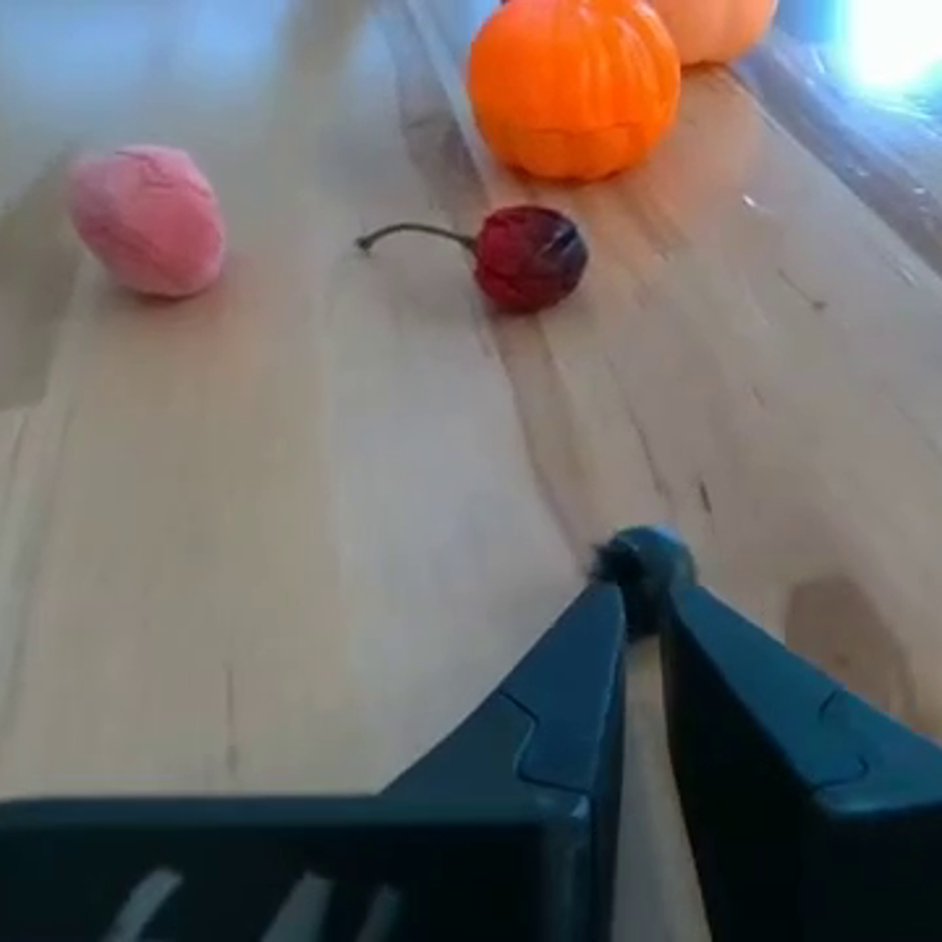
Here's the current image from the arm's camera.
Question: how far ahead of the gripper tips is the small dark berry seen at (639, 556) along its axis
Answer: That'd be 8mm.

